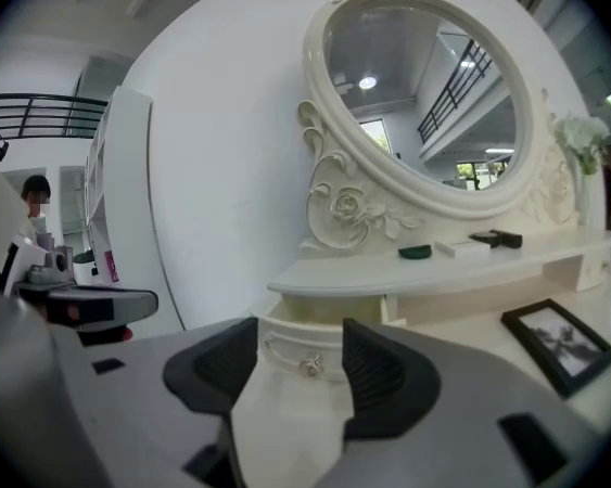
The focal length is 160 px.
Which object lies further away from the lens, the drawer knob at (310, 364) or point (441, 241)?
Point (441, 241).
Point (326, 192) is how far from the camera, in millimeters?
299 millimeters.
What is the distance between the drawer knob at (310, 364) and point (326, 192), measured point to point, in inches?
10.6 inches.
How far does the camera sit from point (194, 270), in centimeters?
57.0 centimeters.
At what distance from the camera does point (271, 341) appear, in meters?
0.175 meters.
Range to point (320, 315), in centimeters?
22.6 centimeters.
